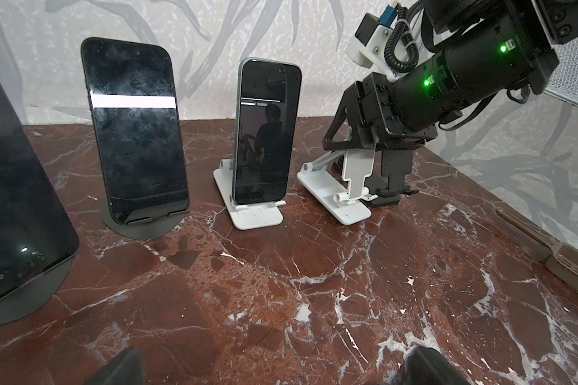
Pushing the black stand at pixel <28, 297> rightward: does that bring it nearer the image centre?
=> yes
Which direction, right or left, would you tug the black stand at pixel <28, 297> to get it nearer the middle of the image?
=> right
